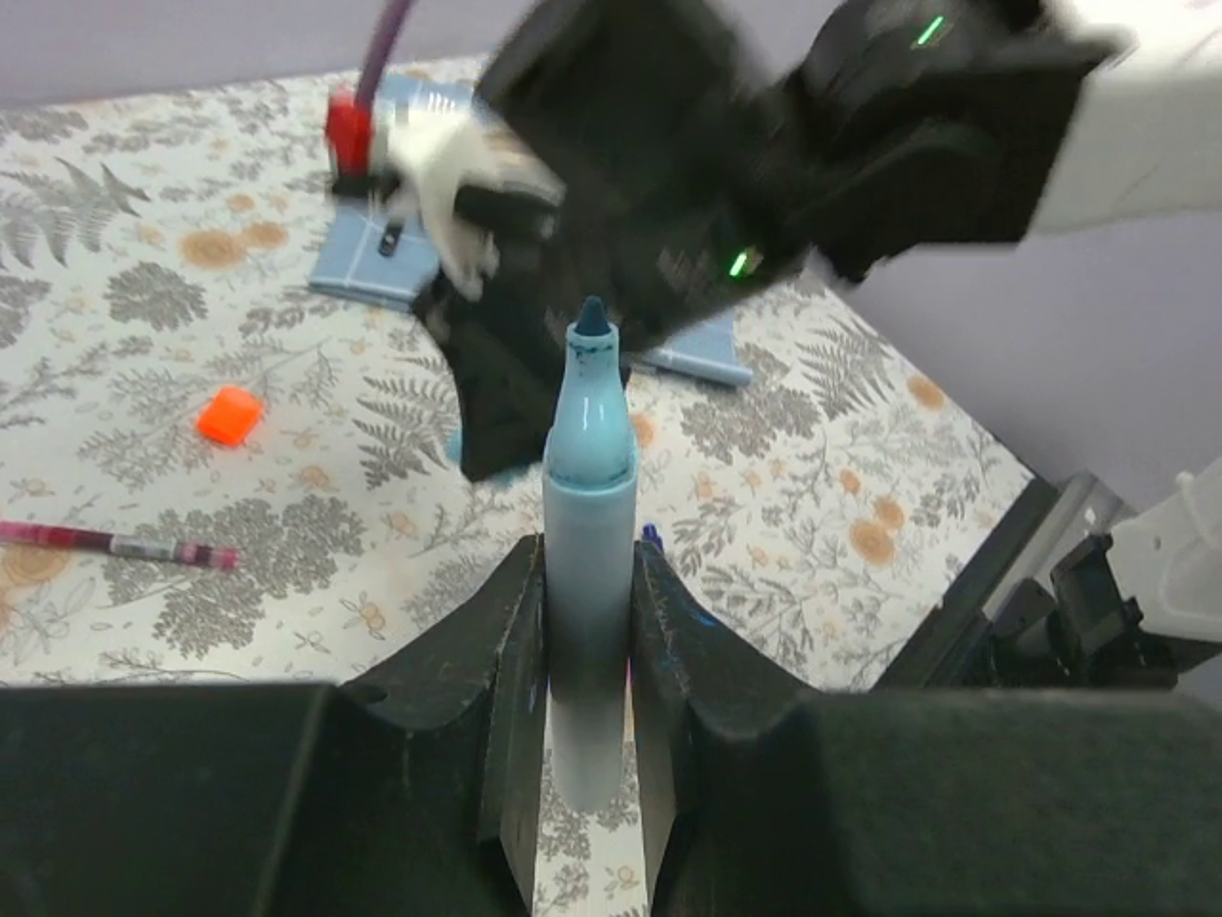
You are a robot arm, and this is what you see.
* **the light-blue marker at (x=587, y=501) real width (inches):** 0.5
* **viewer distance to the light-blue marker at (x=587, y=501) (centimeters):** 10.9
